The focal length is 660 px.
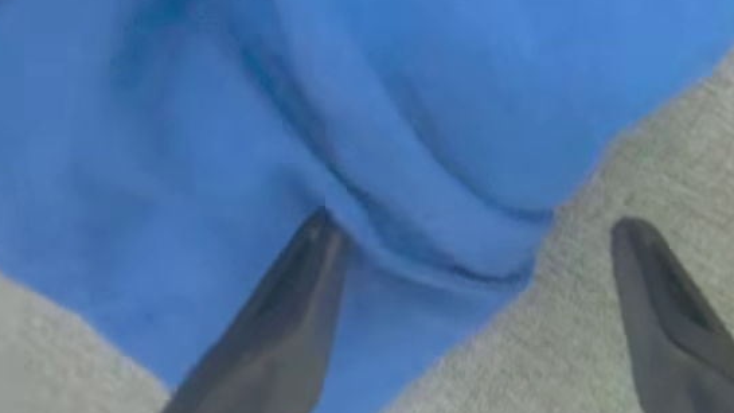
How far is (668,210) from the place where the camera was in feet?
0.380

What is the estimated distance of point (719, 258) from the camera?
4.48 inches

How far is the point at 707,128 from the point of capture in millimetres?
110

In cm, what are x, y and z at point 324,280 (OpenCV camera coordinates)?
(-0.6, 1.0, 9.6)

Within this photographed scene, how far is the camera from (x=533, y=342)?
0.435 ft

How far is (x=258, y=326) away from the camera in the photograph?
0.087 meters

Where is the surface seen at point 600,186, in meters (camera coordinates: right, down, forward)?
(0.044, -0.004, 0.120)

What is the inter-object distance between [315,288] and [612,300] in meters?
0.062

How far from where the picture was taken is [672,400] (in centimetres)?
7.9

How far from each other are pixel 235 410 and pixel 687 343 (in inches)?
2.15

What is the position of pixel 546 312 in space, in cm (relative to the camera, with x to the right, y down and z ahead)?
(3.6, 2.1, 13.0)

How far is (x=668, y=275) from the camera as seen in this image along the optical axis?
0.296 ft

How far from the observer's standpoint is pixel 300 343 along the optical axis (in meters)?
0.088

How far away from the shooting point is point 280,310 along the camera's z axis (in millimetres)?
91
